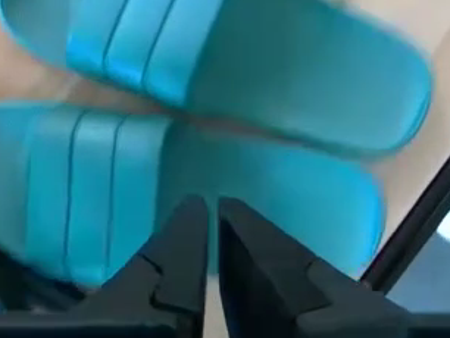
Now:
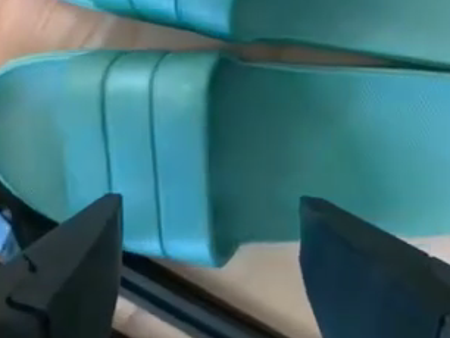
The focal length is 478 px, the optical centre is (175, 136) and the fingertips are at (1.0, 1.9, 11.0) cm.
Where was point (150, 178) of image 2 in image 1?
[105, 217]
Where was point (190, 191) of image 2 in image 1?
[138, 231]
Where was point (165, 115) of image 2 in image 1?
[124, 166]
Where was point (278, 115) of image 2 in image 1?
[211, 173]
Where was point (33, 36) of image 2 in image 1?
[3, 83]
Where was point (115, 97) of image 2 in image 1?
[82, 147]
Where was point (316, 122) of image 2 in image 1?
[238, 182]
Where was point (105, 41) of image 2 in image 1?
[68, 97]
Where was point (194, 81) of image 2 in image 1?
[152, 141]
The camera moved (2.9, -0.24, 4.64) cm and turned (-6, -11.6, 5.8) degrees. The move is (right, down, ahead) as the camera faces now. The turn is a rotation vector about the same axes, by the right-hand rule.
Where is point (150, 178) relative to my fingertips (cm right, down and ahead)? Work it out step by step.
Match in image 1: (105, 217)
Lens distortion: small
Without the rotation = (105, 217) rotated by (6, 11.6, -5.8) degrees = (208, 167)
Shift in x = 208 - 150 = 58 px
Pixels from centre = 208 - 175 = 33 px
Depth = (focal length * move right - pixels from centre * move ahead) / shift = (478 * 2.9 - 33 * 4.64) / 58 = (1386.2 - 153.12) / 58 = 1233.08 / 58 = 21.3 cm
Right of the camera = (x - centre x) * depth / focal length = (150 - 175) * 21.3 / 478 = -1.1 cm
Down from the camera = (y - centre y) * depth / focal length = (178 - 136) * 21.3 / 478 = 1.9 cm
Offset = (right, down, depth) - fingertips = (-1.1, 1.9, 21.3) - (1.0, 1.9, 11.0) = (-2.1, 0.0, 10.3) cm
Between the fingers? no
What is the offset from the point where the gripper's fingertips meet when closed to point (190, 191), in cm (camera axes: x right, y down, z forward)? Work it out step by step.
Match in image 1: (138, 231)
Lens distortion: small
Without the rotation = (138, 231) rotated by (6, 11.6, -5.8) degrees = (242, 179)
Shift in x = 242 - 190 = 52 px
Pixels from centre = 242 - 175 = 67 px
Depth = (focal length * move right - pixels from centre * move ahead) / shift = (478 * 2.9 - 67 * 4.64) / 52 = (1386.2 - 310.88) / 52 = 1075.32 / 52 = 20.7 cm
Right of the camera = (x - centre x) * depth / focal length = (190 - 175) * 20.7 / 478 = 0.6 cm
Down from the camera = (y - centre y) * depth / focal length = (191 - 136) * 20.7 / 478 = 2.4 cm
Offset = (right, down, depth) - fingertips = (0.6, 2.4, 20.7) - (1.0, 1.9, 11.0) = (-0.4, 0.5, 9.7) cm
Between the fingers? no
